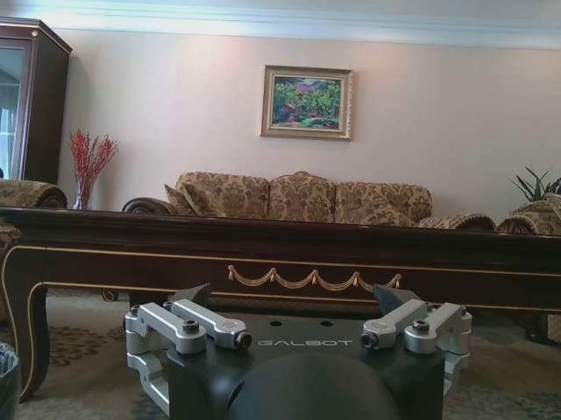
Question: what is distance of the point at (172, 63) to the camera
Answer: The point at (172, 63) sits about 3.127 metres away.

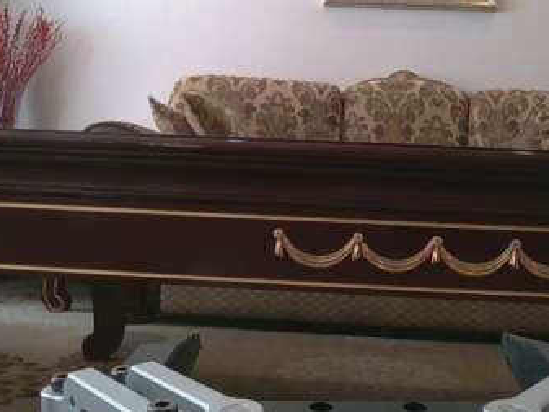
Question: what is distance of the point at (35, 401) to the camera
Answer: The point at (35, 401) sits about 1.316 metres away.

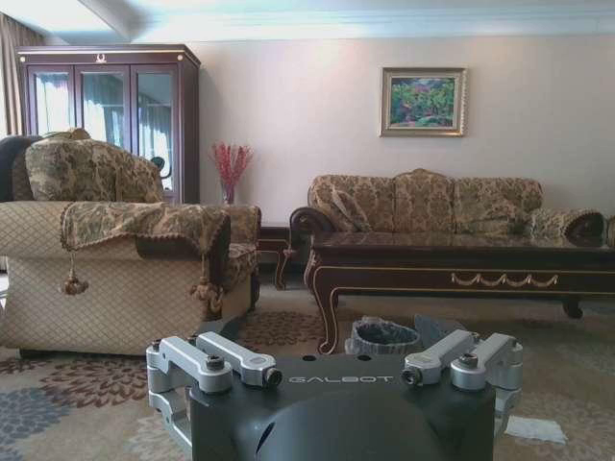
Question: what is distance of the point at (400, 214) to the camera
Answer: The point at (400, 214) sits about 3.390 metres away.

